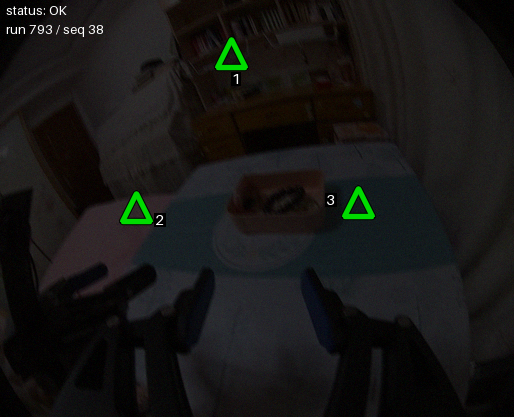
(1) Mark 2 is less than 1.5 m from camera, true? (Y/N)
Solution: Y
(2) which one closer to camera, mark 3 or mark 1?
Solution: mark 3
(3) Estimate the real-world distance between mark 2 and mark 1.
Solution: 1.401 m
